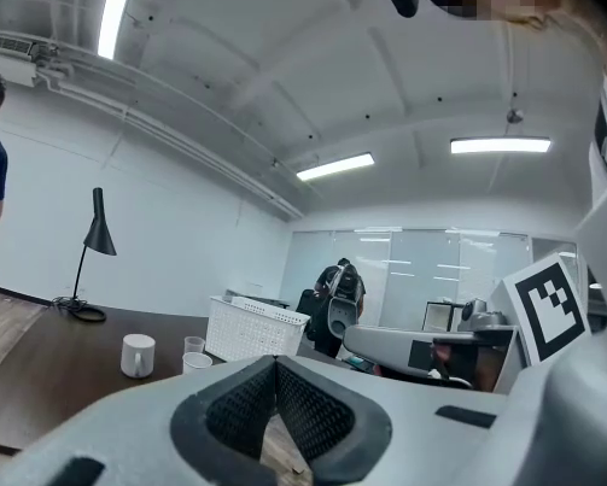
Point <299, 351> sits 32.1 inches from the camera.
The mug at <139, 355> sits 9.9 inches from the camera.
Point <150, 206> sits 84.1 inches from the camera.
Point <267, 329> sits 20.1 inches from the camera.
